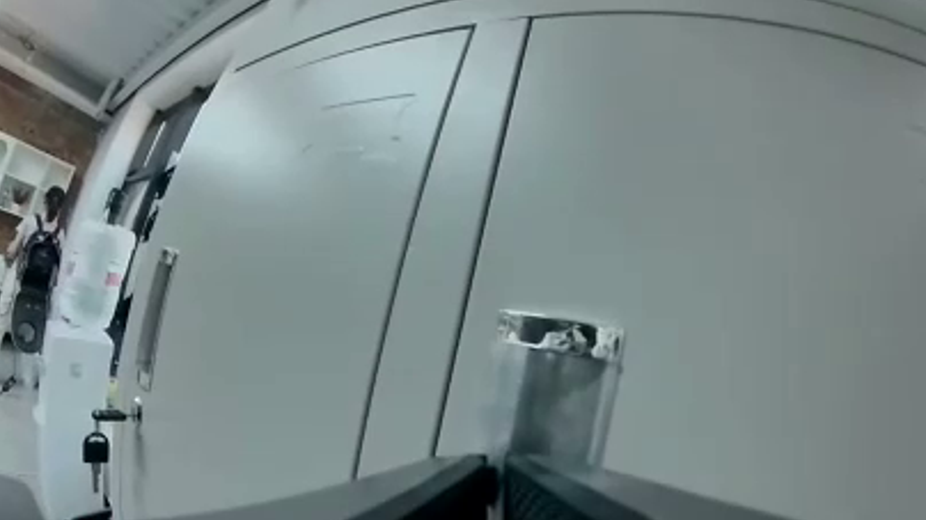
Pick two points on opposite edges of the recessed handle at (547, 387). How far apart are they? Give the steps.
True size ≈ 3.9 cm
Endpoints: (495, 383), (616, 393)
Size in pixels = √((616 - 495)² + (393 - 383)²) = 121 px
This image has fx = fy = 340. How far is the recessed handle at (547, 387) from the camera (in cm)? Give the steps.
Distance from the camera = focal length × true size / size in pixels = 340 × 3.9 / 121 = 11.0 cm
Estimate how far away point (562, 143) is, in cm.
12.7
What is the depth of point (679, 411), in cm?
9.5
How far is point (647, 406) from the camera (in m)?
0.098
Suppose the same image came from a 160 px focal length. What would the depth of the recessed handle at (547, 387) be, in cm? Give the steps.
Distance from the camera = focal length × true size / size in pixels = 160 × 3.9 / 121 = 5.2 cm
